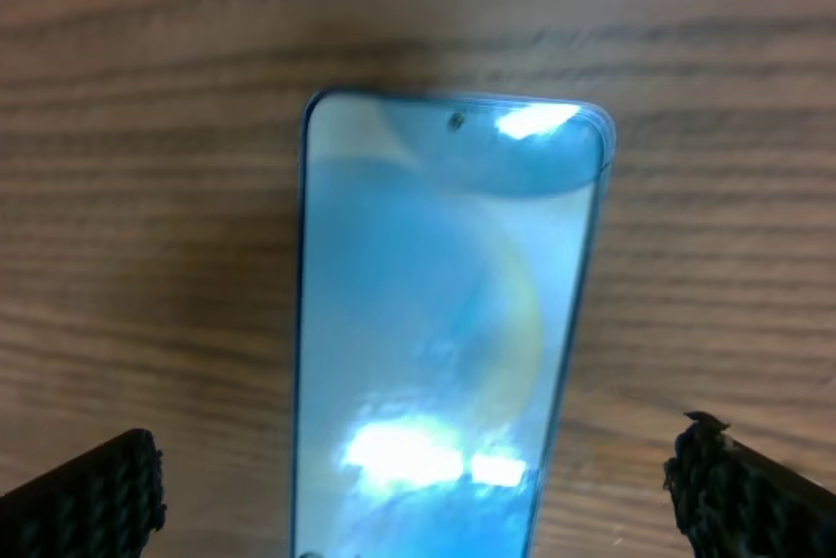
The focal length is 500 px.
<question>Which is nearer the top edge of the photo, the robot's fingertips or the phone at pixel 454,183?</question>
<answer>the phone at pixel 454,183</answer>
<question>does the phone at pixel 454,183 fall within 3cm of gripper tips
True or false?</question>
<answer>false</answer>
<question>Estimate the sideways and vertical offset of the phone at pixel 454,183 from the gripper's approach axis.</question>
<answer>right by 1.4cm / up by 3.8cm</answer>
